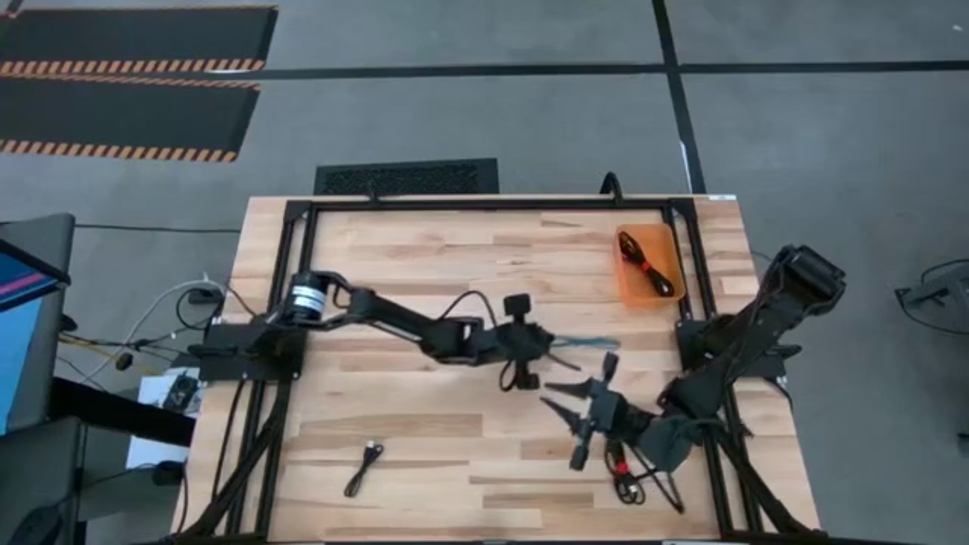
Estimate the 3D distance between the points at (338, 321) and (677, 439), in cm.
49.4
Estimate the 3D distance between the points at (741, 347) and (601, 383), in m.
0.20
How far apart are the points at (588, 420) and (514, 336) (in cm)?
17.7
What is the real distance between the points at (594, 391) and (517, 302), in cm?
25.6
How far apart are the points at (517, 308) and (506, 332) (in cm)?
12.7
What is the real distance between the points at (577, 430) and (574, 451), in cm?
3.5
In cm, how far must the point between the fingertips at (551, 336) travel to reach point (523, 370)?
10.5
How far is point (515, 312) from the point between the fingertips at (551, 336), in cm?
11.5
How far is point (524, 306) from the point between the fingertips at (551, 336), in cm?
11.7
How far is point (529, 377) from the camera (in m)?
0.91
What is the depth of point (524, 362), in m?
0.94
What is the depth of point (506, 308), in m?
0.95
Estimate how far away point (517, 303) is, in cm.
92.6
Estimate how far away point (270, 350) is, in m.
0.90
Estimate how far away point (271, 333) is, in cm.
84.2
